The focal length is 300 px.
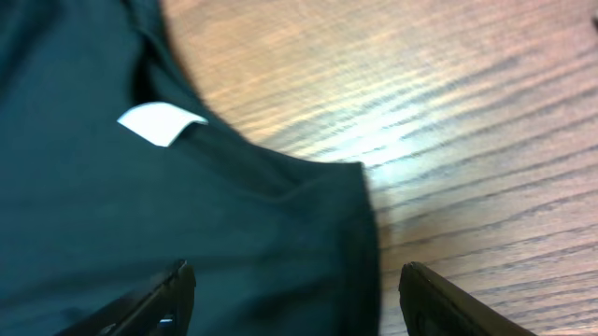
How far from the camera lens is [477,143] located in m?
0.141

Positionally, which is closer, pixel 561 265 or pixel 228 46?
pixel 561 265

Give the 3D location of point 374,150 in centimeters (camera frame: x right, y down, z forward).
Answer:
(4.0, -0.8, 15.4)

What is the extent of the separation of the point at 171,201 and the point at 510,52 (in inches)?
7.62

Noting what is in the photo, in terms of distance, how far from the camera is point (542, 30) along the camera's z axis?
0.455 ft

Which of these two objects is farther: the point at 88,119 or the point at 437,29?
the point at 88,119

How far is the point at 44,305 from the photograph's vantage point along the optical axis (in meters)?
0.197

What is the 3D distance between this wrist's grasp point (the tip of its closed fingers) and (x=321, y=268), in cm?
6.0

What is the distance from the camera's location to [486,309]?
0.063m

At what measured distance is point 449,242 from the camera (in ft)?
0.455

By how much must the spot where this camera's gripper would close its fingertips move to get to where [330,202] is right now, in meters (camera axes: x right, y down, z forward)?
(0.017, -0.017, 0.057)

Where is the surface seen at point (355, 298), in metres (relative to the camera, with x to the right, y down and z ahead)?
(0.029, 0.064, 0.146)

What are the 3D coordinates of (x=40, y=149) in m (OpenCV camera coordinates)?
(-0.181, -0.012, 0.212)

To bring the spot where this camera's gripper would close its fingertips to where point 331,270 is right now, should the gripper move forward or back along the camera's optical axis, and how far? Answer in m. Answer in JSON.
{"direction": "forward", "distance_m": 0.055}

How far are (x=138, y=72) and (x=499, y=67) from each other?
199 millimetres

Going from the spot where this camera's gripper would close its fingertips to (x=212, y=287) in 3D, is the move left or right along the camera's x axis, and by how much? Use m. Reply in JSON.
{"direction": "left", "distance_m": 0.045}

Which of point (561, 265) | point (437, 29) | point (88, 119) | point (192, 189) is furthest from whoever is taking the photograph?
point (88, 119)

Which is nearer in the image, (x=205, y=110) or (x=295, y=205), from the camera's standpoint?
(x=295, y=205)

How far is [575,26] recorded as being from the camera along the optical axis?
135mm

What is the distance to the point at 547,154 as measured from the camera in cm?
13.2

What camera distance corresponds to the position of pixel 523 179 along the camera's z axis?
0.133 meters

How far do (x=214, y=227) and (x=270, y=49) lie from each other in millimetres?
108

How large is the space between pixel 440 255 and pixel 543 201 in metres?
0.049

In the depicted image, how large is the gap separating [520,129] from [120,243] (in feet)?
0.743

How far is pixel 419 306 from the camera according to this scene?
8.1 cm

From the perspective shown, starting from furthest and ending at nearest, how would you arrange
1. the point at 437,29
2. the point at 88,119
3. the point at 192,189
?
1. the point at 88,119
2. the point at 192,189
3. the point at 437,29

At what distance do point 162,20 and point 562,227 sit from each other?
0.827 ft
